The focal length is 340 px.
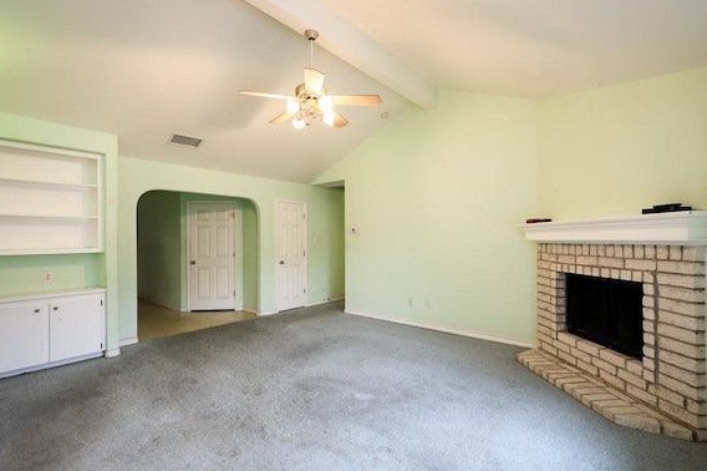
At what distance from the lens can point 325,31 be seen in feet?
9.38

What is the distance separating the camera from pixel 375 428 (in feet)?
7.72

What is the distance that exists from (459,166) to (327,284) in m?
3.70

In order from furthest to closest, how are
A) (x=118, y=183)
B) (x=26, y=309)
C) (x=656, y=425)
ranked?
(x=118, y=183), (x=26, y=309), (x=656, y=425)

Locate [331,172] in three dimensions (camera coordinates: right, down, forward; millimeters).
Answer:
(-384, -1131, 6079)

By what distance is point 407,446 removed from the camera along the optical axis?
7.01 ft

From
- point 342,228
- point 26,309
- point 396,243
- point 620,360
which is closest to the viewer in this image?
point 620,360

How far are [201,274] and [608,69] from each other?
6488 millimetres

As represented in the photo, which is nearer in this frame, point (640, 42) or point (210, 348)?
point (640, 42)

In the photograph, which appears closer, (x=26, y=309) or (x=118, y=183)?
(x=26, y=309)

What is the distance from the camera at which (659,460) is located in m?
1.96

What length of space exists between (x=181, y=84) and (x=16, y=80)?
4.05ft

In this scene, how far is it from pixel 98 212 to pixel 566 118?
204 inches

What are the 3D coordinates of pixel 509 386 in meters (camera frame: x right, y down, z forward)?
(1.39, 1.34, 2.96)

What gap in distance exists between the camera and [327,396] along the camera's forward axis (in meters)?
2.83

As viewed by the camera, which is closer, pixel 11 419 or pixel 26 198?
pixel 11 419

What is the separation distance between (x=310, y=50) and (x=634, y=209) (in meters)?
3.31

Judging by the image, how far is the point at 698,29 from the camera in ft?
6.46

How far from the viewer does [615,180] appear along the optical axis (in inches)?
118

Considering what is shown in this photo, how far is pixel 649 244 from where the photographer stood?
252 cm

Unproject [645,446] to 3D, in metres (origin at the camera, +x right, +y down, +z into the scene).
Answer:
(1.84, 1.33, 2.08)

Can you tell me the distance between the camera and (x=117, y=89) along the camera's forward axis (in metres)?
3.23

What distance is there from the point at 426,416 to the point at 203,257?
17.1ft
